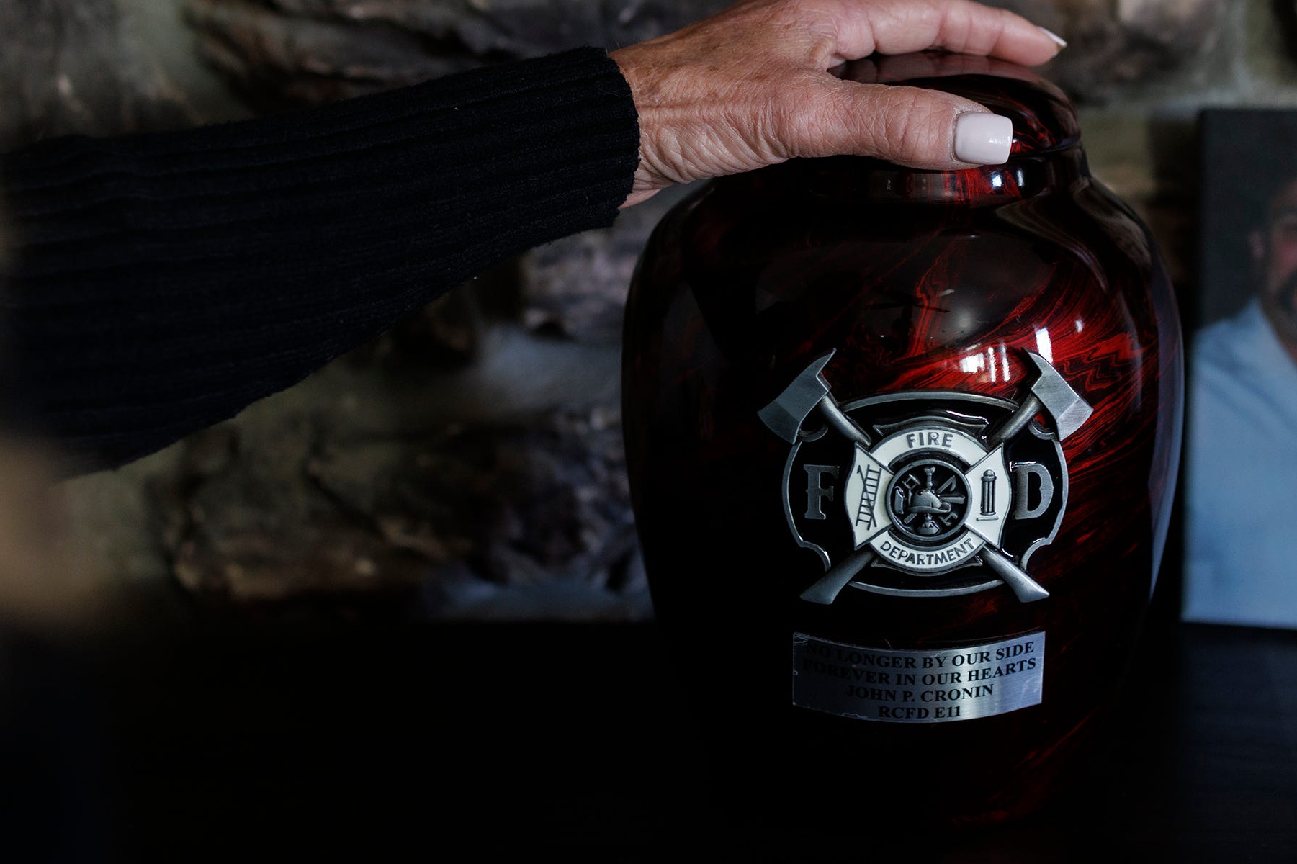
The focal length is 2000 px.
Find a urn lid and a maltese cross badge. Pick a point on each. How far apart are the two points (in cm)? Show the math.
Urn lid: pixel (984, 87), depth ~ 66.7 cm
Maltese cross badge: pixel (926, 482), depth ~ 61.8 cm
Offset across the image ~ 12.9 cm
Depth offset = 66.7 - 61.8 = 4.9 cm
Straight-line distance = sqrt(offset across the image**2 + depth offset**2) = sqrt(12.9**2 + 4.9**2) = 13.8 cm
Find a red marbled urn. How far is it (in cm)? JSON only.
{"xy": [904, 459], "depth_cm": 61.7}
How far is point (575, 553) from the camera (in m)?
0.877
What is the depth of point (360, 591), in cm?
88.5
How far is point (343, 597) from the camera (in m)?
0.886
